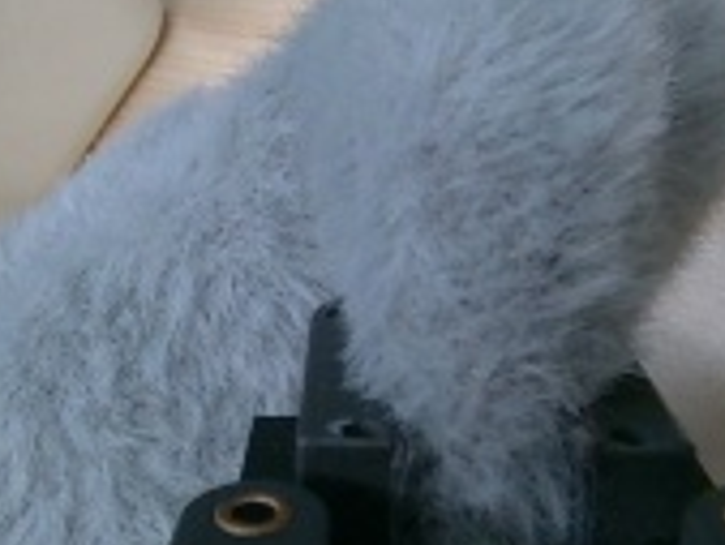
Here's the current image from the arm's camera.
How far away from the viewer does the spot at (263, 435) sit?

Somewhere near 0.093 m.

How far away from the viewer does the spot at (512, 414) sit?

Somewhere near 0.086 m.

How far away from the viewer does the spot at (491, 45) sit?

Somewhere near 0.092 m.

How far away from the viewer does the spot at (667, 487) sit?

Somewhere near 0.077 m.

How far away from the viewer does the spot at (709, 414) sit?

Somewhere near 0.175 m.

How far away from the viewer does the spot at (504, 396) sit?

Somewhere near 0.086 m.

